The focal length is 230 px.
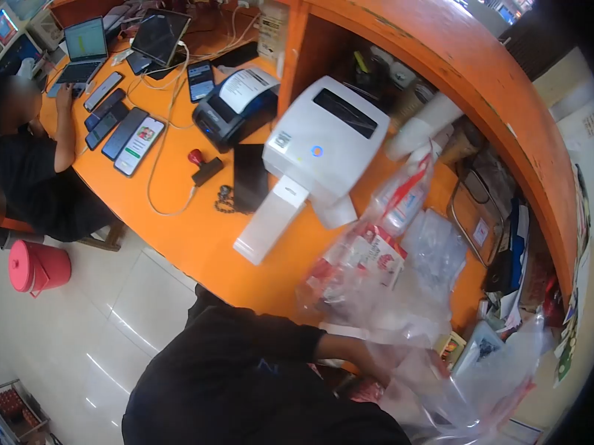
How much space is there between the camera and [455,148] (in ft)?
1.757

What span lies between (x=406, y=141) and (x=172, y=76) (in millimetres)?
665

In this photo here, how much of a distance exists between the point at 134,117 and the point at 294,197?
504 millimetres

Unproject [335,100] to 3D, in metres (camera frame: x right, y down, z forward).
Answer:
(0.078, -0.230, 0.389)

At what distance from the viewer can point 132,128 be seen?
1.511ft

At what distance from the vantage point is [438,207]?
1.864 ft

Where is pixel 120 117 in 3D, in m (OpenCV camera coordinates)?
(-0.496, -0.307, 0.459)

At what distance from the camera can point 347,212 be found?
504 mm

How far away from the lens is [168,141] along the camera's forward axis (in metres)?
0.483

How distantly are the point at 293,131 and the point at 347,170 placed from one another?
0.116m

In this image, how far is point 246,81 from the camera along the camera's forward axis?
42.4 cm

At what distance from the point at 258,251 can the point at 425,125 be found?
45.6cm

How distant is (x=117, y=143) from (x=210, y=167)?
29.4cm

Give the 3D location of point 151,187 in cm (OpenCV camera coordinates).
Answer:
(-34.7, -8.4, 46.7)

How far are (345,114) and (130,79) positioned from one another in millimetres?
661

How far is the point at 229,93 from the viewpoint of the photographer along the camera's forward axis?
42.9 cm

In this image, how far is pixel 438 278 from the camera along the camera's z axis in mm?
533

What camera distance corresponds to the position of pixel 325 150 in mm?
380
